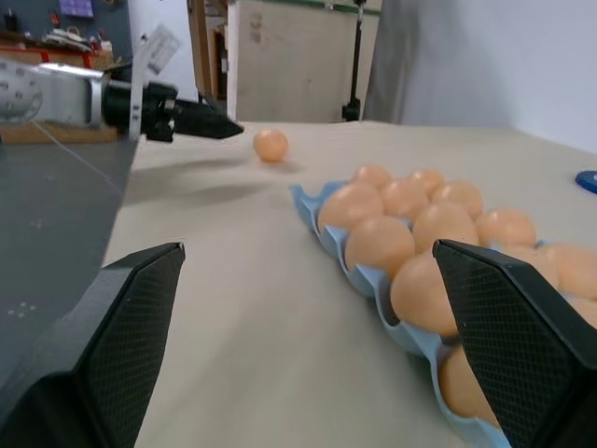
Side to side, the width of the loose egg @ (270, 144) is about 4cm.
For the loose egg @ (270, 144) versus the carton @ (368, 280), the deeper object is the loose egg.
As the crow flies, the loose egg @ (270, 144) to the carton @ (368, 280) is 28cm.
